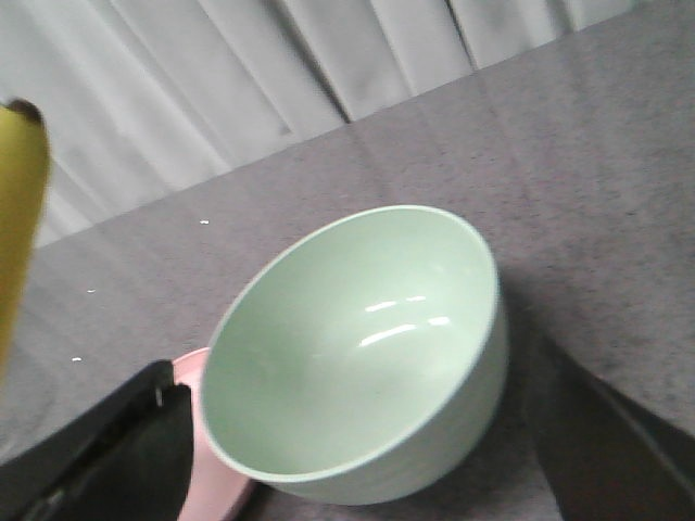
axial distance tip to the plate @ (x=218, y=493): 20.7cm
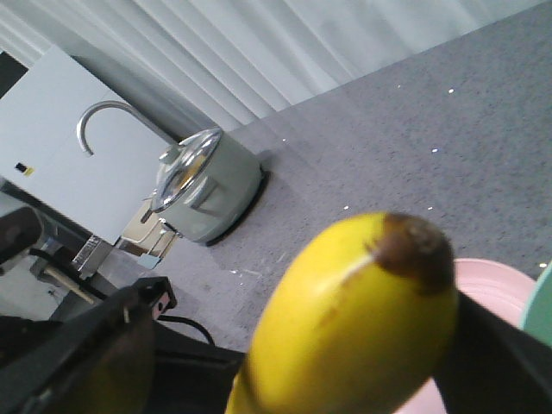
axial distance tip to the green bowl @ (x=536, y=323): 9.8cm
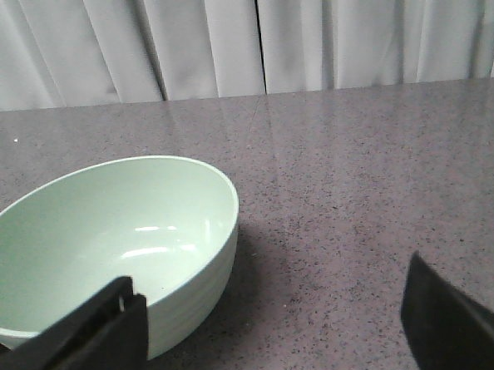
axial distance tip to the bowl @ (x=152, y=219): 27.2cm
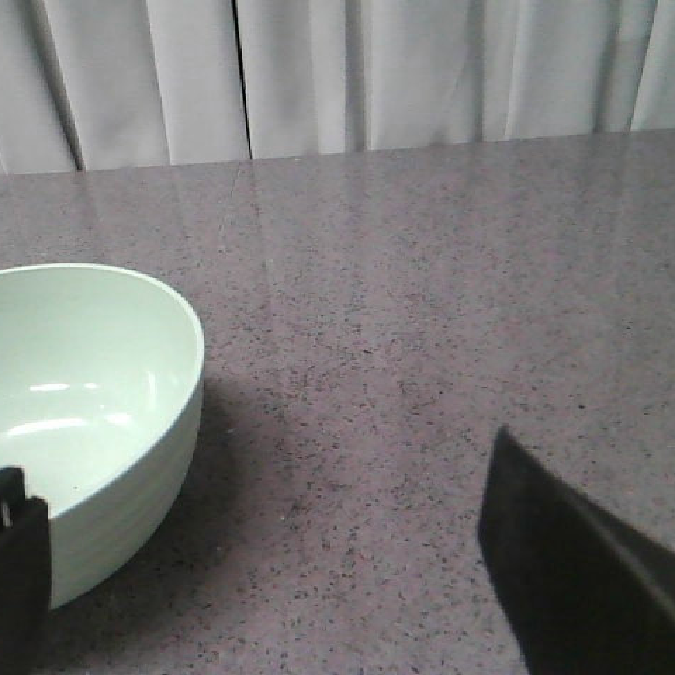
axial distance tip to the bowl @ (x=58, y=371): 27.2cm
